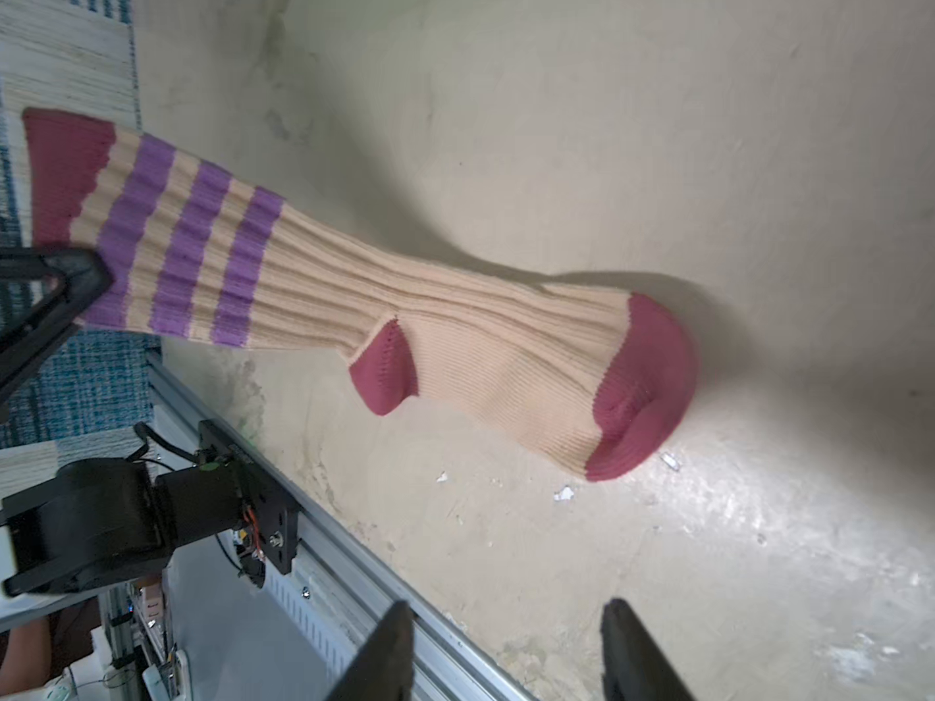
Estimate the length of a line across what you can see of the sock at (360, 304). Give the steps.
Physical size ≈ 26.4 cm
Endpoints: (32, 203), (687, 405)
Size in the image = sqrt((687 - 32)^2 + (405 - 203)^2) = 685 px
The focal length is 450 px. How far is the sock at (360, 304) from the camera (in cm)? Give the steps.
Depth = focal length * physical size / size in the image = 450 * 26.4 / 685 = 17.3 cm
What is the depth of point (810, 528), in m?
0.141
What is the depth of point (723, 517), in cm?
15.7
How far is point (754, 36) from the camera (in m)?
0.132
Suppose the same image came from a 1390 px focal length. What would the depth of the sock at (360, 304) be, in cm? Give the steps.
Depth = focal length * physical size / size in the image = 1390 * 26.4 / 685 = 53.6 cm
